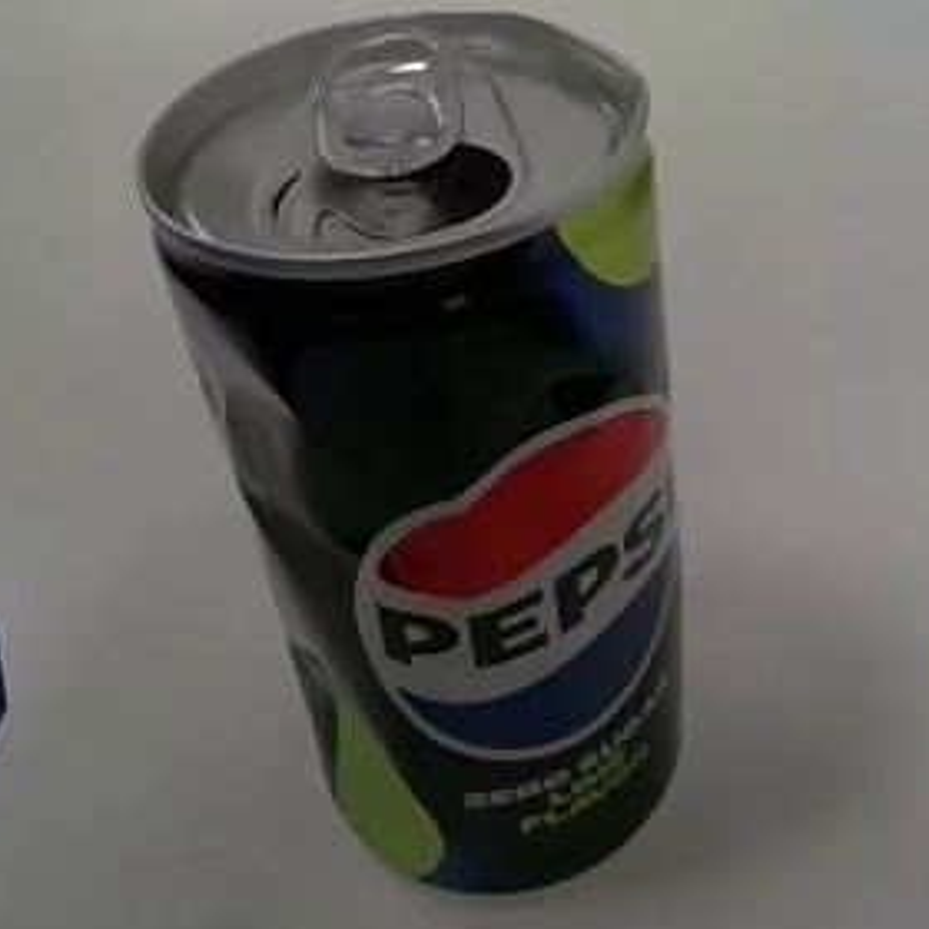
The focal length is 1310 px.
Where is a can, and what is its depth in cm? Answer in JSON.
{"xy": [426, 323], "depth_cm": 11.7}
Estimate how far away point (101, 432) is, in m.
0.259
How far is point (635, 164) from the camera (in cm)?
12.7
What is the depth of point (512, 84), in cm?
13.9
